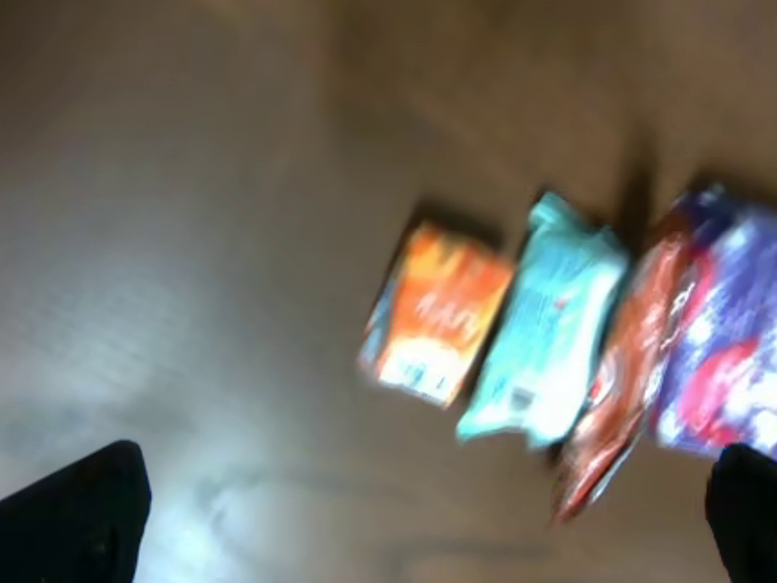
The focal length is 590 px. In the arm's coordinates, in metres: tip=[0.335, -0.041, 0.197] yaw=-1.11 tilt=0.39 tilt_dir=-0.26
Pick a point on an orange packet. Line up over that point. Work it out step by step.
Orange packet: pixel (435, 309)
Spot straight below the gripper: (315, 265)
Error right in the image ≈ 0.053 m
Error up in the image ≈ -0.017 m
Image right, in the arm's axes = (cos(yaw), sin(yaw)) = (cos(-1.11), sin(-1.11)) = (0.445, -0.896)
Image up, in the arm's axes = (-sin(yaw), cos(yaw)) = (0.896, 0.445)
Move = error right * image right + error up * image up = 0.053 * (0.445, -0.896) + (-0.017) * (0.896, 0.445) = (0.008, -0.055) m
Goal = tip + move = (0.335, -0.041) + (0.008, -0.055) = (0.343, -0.096) m
Distance to move = sqrt(0.008^2 + (-0.055)^2) = 0.056 m
Lined up already (within 0.02 m)? 0.056 >= 0.02, so no
